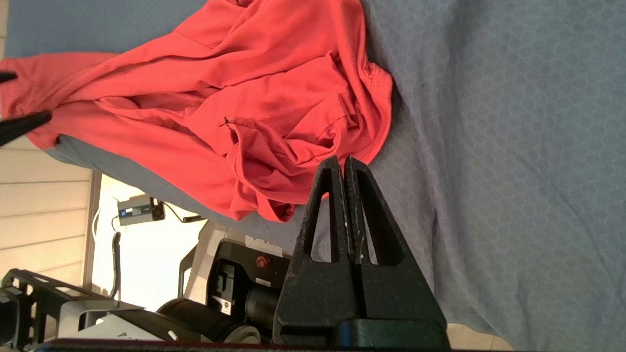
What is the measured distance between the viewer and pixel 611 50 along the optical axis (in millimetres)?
185

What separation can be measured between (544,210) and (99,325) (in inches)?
22.91

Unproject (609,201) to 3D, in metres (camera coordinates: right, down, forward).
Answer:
(0.178, 0.015, 0.188)

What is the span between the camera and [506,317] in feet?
0.726

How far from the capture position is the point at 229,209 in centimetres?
30.3

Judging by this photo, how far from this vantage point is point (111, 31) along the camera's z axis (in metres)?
0.376

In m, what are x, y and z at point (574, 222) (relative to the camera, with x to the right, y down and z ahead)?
(0.163, 0.029, 0.196)

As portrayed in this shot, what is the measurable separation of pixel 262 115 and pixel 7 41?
0.514 meters

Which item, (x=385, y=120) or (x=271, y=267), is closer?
(x=385, y=120)

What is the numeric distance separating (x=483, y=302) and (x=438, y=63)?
17.4 cm

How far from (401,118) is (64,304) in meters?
0.605

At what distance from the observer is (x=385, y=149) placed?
0.243 m

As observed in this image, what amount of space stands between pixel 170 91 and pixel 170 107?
2.3cm

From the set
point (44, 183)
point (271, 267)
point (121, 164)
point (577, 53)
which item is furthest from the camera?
point (44, 183)

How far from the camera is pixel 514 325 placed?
220 mm

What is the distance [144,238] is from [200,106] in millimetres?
1095

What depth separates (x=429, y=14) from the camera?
223mm

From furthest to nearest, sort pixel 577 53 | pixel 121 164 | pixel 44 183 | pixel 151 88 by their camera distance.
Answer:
pixel 44 183 → pixel 121 164 → pixel 151 88 → pixel 577 53

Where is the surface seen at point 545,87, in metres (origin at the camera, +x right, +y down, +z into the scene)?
(0.147, -0.058, 0.199)

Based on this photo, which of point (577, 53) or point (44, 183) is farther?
point (44, 183)

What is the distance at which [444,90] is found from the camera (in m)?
0.222

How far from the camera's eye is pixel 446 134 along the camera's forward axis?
223mm

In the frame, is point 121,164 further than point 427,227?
Yes
